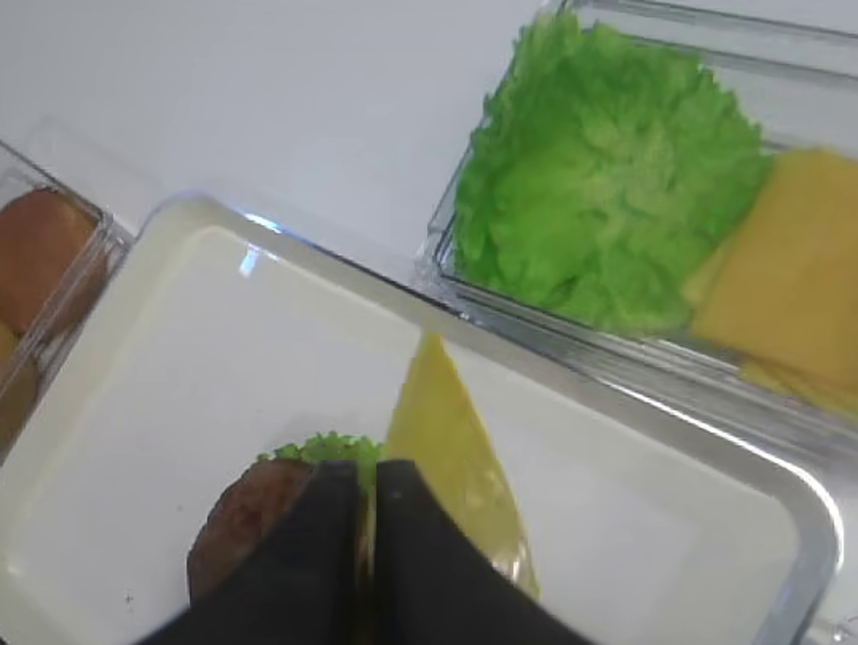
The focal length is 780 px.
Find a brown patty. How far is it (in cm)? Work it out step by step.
Pixel: (259, 498)
Opposite edges: (188, 577), (292, 460)
Apparent span = √((292 − 188)² + (577 − 460)²) = 157 px
Actual span ≈ 6.9 cm
Depth = focal length × actual span / apparent span = 780 × 6.9 / 157 = 34.3 cm
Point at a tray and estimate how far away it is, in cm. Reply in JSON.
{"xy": [233, 342], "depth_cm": 42.4}
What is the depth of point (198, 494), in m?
0.41
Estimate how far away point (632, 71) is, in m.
0.32
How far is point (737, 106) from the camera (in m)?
0.33
